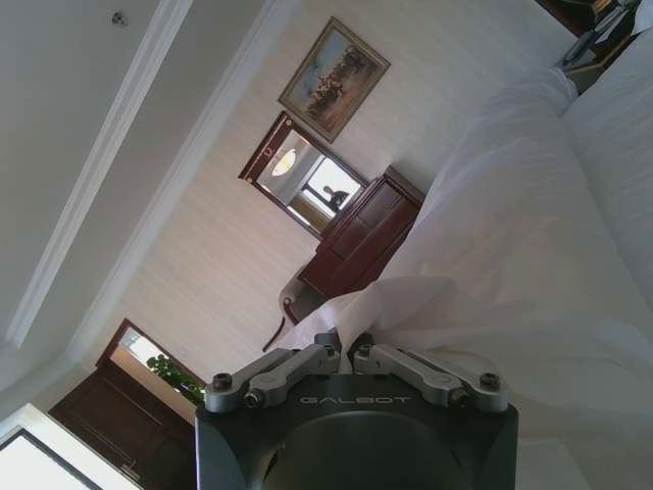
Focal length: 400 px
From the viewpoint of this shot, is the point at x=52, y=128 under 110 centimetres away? No.
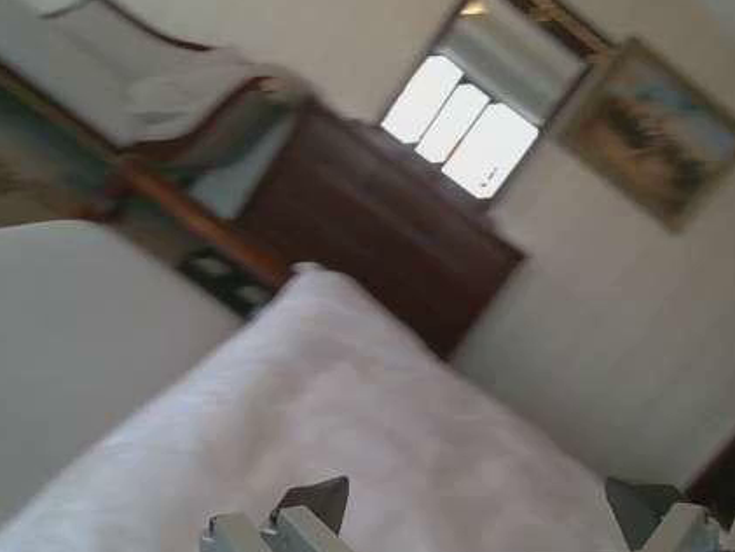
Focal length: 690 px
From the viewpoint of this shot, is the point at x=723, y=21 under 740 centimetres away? Yes.
